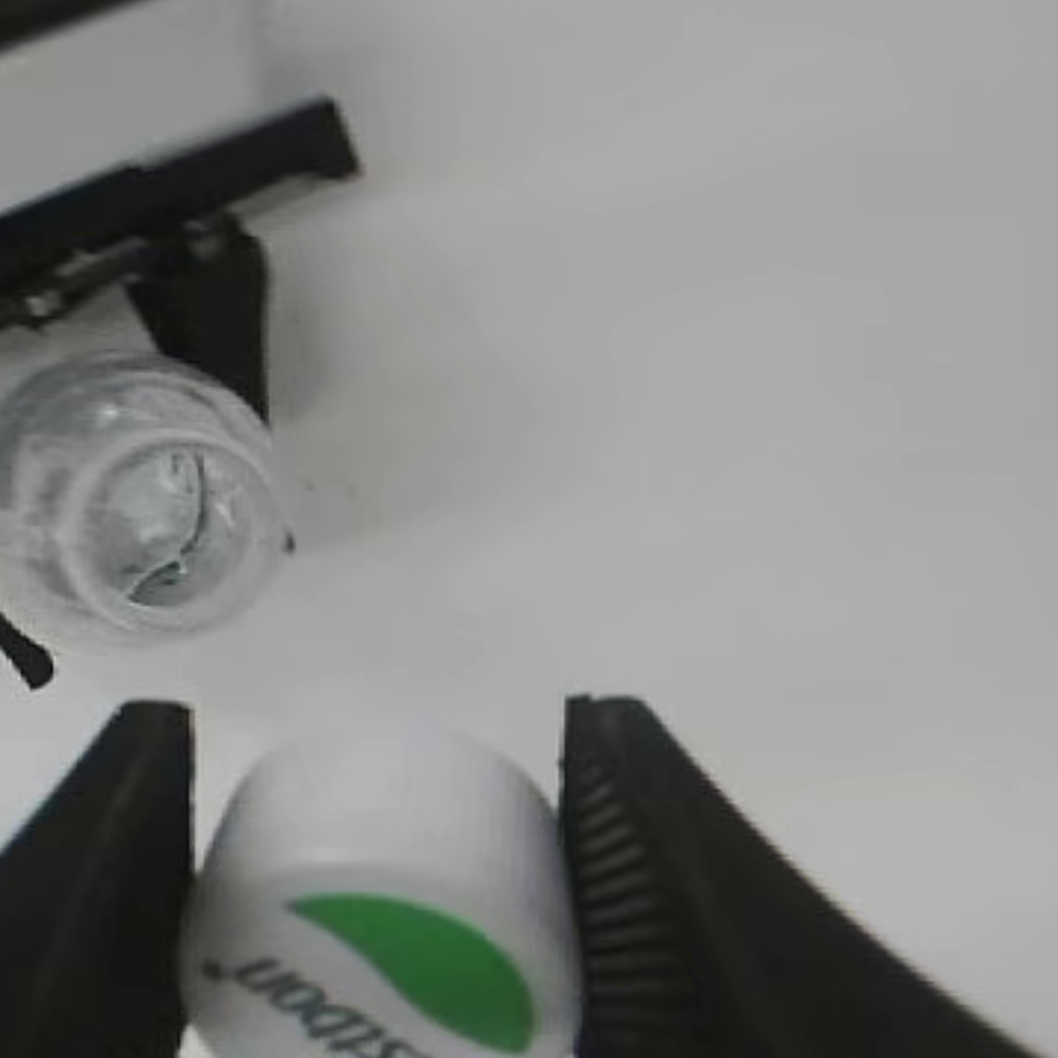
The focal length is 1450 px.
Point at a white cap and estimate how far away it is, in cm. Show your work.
Location: (379, 953)
Edges: (184, 936), (574, 936)
Size in the image = 574 - 184 = 390 px
True size: about 2.8 cm
Distance from the camera = focal length * true size / size in the image = 1450 * 2.8 / 390 = 10.4 cm
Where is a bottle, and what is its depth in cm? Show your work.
Location: (104, 548)
Edges: (110, 352), (139, 641)
Size in the image = sqrt((139 - 110)^2 + (641 - 352)^2) = 290 px
True size: about 5.5 cm
Distance from the camera = focal length * true size / size in the image = 1450 * 5.5 / 290 = 27.5 cm
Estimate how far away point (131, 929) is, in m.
0.096
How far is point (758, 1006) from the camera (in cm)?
7.5
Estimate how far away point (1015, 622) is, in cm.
42.9
